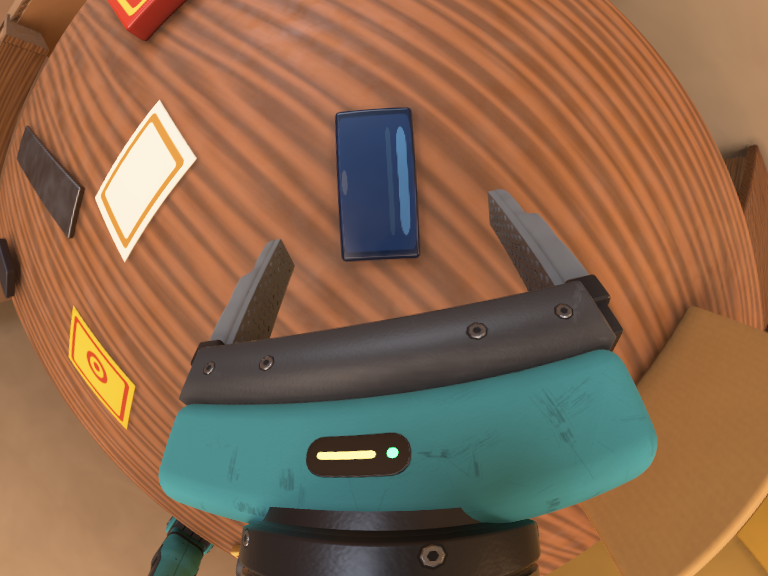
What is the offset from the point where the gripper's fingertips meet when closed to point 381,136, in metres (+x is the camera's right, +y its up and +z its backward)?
(-0.002, 0.109, -0.096)

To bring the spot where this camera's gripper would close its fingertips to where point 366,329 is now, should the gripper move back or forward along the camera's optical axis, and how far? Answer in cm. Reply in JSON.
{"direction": "back", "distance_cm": 8.2}

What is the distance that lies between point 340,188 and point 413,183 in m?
0.067

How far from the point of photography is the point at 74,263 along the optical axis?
0.290 m

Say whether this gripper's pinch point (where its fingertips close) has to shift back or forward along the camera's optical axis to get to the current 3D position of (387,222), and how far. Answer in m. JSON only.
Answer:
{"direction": "forward", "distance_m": 0.111}

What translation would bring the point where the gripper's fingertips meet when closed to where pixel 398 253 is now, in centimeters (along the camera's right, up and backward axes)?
(1.3, 0.1, -11.5)

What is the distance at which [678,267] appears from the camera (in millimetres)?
261

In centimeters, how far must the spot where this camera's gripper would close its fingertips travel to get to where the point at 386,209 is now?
11.6

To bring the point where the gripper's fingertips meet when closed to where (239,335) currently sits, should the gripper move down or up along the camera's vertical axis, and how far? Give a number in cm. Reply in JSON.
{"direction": "down", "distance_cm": 4.9}

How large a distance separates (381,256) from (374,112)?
0.455ft

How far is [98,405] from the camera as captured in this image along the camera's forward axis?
0.342 m

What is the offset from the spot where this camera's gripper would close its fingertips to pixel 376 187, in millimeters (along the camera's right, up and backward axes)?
(-7, 60, -105)

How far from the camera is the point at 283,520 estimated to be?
0.035 meters

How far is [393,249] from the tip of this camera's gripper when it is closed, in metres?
0.115

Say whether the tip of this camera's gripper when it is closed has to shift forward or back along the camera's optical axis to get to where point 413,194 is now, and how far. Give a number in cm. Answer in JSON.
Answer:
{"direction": "forward", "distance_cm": 10.5}

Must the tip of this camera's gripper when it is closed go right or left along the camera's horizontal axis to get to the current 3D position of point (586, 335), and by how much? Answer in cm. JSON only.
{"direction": "right", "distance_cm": 4.2}

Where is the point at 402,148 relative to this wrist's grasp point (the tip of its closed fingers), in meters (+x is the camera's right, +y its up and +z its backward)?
(0.017, 0.097, -0.097)

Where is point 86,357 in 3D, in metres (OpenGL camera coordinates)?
(-0.532, -0.124, -0.317)

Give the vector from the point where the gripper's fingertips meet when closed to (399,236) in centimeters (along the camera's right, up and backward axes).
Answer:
(1.4, 1.6, -11.3)

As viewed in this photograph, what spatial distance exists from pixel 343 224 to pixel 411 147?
0.314 feet
